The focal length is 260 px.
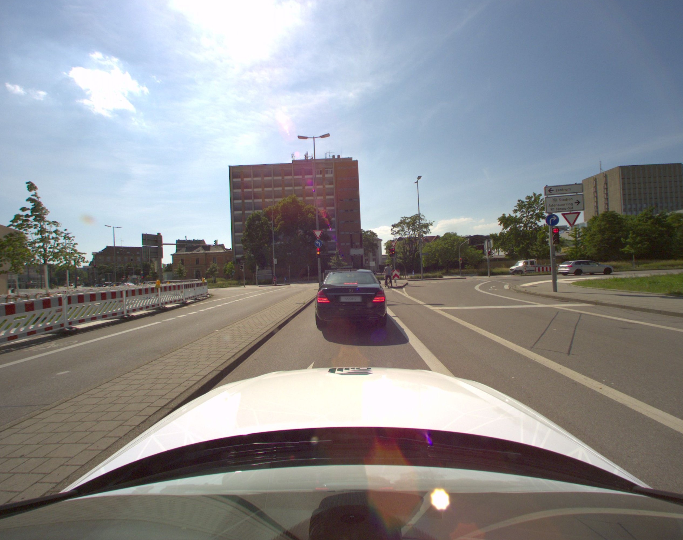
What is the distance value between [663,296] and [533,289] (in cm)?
505

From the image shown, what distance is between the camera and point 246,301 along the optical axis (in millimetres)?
13854

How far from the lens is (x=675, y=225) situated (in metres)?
55.3

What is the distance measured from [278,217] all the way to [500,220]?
47326mm

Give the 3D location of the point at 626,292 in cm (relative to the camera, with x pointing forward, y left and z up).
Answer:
(1093, -1211, -95)

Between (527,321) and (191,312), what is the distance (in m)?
12.0

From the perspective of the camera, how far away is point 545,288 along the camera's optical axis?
47.1 ft

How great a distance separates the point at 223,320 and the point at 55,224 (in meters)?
10.5

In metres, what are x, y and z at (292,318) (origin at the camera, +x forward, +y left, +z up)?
(8.10, 1.51, -1.48)

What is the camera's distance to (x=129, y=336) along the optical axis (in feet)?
22.8

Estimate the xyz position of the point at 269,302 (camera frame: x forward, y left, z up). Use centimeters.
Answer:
(1287, 351, -156)

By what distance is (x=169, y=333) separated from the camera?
7.00 metres

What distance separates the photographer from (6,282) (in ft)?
89.0

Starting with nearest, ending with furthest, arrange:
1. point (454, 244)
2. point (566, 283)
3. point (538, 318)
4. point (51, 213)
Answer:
point (538, 318) → point (51, 213) → point (566, 283) → point (454, 244)

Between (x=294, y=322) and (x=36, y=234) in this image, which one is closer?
(x=294, y=322)

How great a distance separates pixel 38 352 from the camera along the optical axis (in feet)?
19.5

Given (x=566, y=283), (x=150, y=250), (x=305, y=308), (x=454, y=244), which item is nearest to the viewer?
(x=305, y=308)

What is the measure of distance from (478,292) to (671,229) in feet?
253

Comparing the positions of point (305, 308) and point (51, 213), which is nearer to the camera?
point (305, 308)

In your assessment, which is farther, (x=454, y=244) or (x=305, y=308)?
(x=454, y=244)

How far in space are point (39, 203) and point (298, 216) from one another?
160 feet

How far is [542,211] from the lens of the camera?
1276 centimetres

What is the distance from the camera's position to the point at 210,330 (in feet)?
23.0
